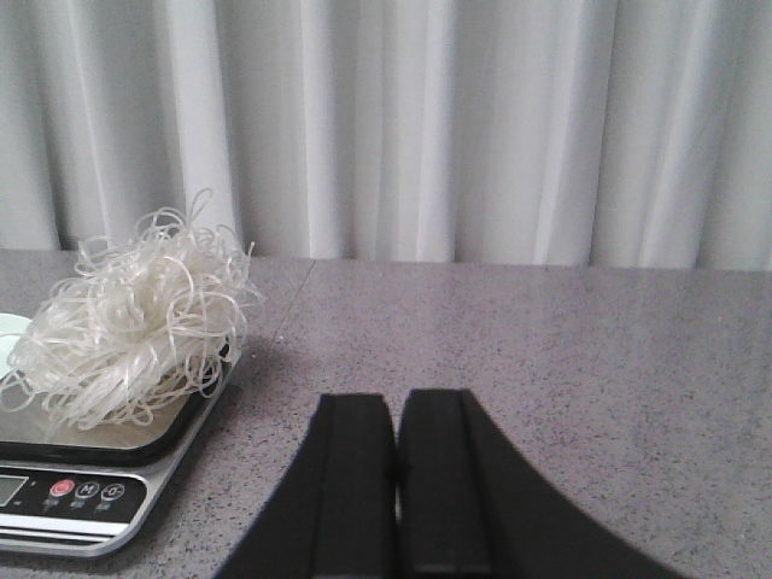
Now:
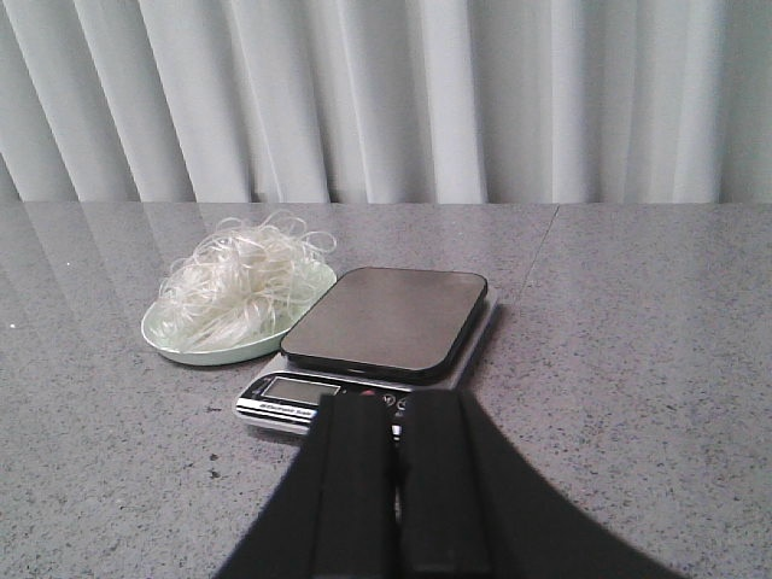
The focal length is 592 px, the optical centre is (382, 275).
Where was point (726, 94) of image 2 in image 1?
[455, 165]
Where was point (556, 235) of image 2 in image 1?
[309, 290]
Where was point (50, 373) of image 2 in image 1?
out of view
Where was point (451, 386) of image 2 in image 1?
[174, 463]
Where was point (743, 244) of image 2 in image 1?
[470, 299]
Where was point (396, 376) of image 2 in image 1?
[105, 457]
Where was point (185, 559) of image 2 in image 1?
out of view
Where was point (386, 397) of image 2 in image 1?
[90, 484]
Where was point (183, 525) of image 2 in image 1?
out of view
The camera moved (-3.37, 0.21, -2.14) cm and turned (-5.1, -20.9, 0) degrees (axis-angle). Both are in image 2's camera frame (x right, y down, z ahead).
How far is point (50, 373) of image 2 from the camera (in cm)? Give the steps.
Same point in image 1: out of view, so can't triangulate
Estimated depth ≈ 53.5 cm
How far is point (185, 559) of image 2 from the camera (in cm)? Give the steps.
Same point in image 1: out of view, so can't triangulate
Estimated depth ≈ 33.7 cm
